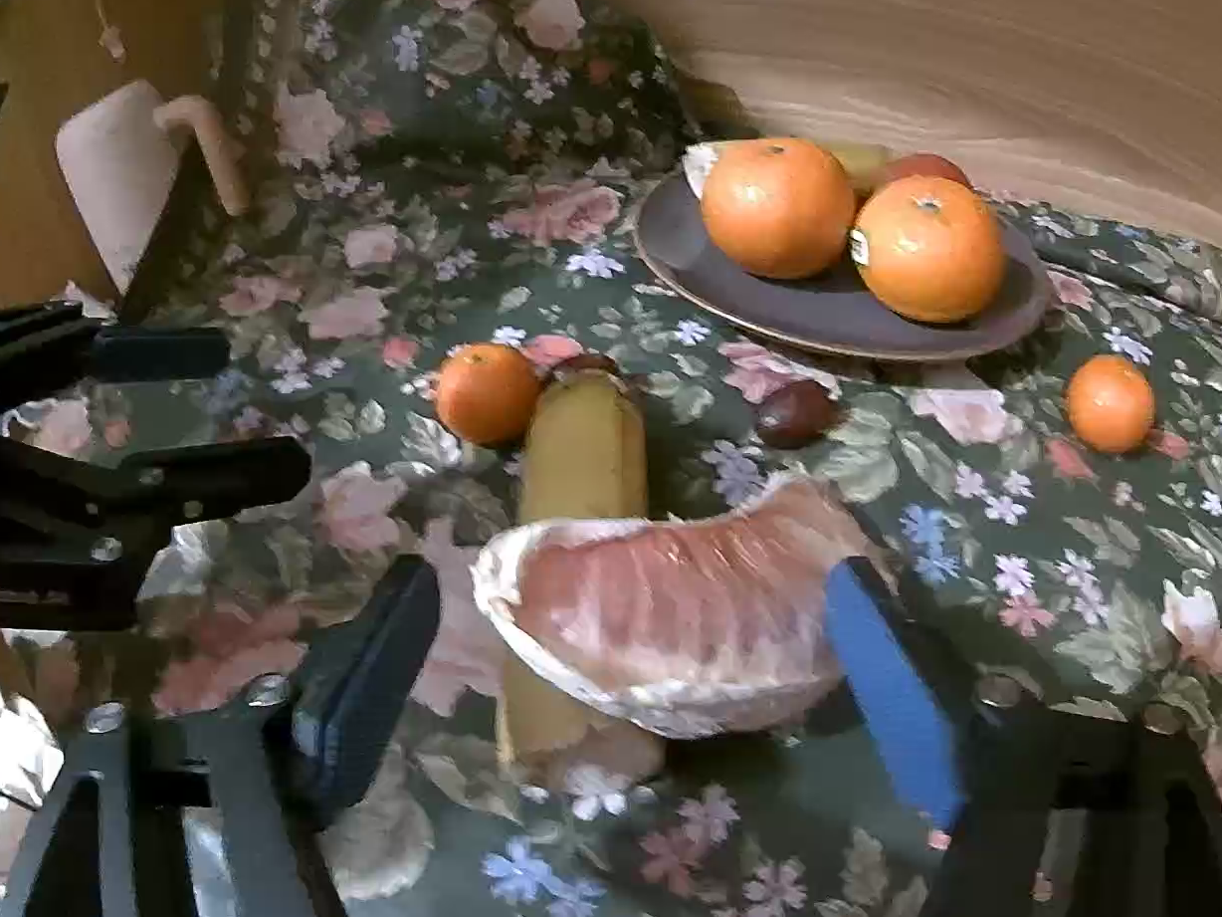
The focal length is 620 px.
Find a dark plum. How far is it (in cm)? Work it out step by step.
Location: (797, 415)
Endpoints: (782, 387), (810, 443)
Size in the image = √((810 - 782)² + (443 - 387)²) = 63 px
Real size ≈ 2.0 cm
Depth = focal length · real size / size in the image = 620 · 2.0 / 63 = 19.7 cm
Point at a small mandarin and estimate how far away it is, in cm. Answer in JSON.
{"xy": [1111, 405], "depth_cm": 16.9}
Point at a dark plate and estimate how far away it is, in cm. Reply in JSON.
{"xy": [807, 311], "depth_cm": 23.9}
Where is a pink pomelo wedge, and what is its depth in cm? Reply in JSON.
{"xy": [678, 614], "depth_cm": 10.1}
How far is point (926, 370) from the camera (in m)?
0.215
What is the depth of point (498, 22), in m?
0.303
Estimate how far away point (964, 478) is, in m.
0.178
